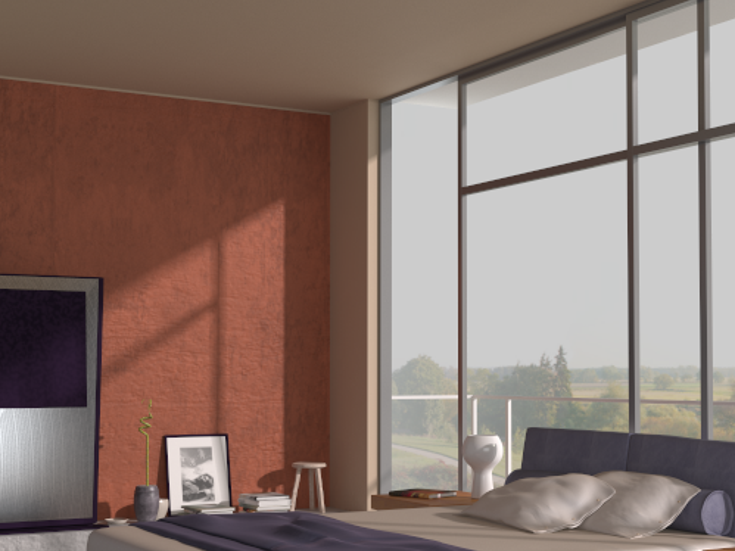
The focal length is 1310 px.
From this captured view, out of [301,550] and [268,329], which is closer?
[301,550]

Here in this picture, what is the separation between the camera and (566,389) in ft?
83.5

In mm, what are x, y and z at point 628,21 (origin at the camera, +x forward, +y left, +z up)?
(6868, -1370, 1333)

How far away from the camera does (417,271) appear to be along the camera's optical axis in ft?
86.0

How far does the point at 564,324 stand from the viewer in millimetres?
25547

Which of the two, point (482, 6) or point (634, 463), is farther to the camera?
point (482, 6)

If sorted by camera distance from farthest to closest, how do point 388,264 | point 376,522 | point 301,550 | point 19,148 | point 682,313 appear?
point 682,313
point 388,264
point 19,148
point 376,522
point 301,550

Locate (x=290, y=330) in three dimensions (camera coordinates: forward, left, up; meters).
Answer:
(9.41, 0.55, -0.40)

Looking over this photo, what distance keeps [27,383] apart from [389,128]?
3.04 metres

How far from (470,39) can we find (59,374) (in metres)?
3.25

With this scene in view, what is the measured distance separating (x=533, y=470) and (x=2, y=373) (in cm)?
343

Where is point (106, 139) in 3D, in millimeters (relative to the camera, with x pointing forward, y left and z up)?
(8862, 1746, 911)

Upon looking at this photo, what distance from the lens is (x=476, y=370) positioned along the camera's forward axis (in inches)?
1017

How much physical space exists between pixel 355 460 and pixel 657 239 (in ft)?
56.7

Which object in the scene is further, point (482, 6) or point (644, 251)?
point (644, 251)

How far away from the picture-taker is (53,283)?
8.23 m

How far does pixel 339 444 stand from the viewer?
936cm

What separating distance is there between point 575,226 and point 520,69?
57.9 ft

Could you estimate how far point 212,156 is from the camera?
9.22 m

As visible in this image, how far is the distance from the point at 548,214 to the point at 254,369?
17.2 m

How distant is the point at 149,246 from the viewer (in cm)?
895

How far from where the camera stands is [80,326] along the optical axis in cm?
827

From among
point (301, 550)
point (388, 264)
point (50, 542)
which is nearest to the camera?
point (301, 550)
